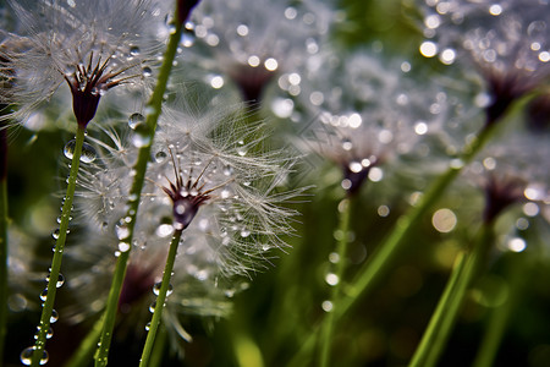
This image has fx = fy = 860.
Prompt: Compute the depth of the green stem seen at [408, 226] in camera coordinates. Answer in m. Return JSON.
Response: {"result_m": 0.143}

